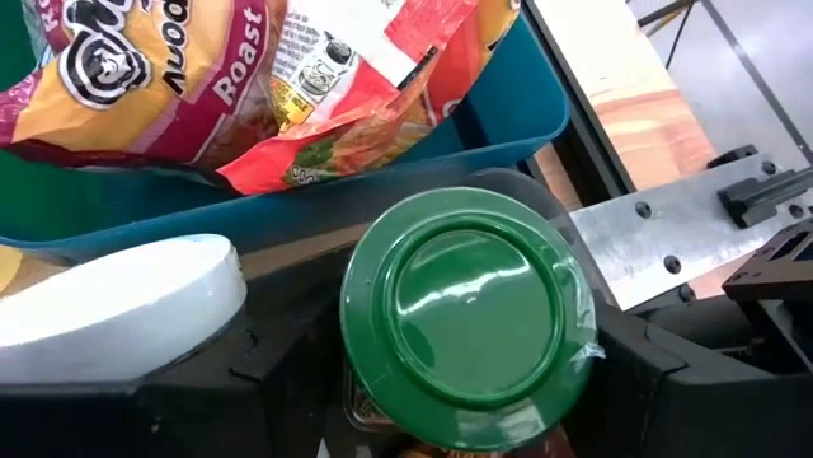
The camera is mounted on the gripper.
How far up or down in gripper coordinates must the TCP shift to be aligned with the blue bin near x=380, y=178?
0.024 m up
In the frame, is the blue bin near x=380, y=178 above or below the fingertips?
above
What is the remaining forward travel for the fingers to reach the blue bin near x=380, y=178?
0.032 m
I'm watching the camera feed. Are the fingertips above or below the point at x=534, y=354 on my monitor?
above
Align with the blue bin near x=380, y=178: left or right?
left
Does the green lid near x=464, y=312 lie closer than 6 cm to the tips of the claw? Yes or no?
yes
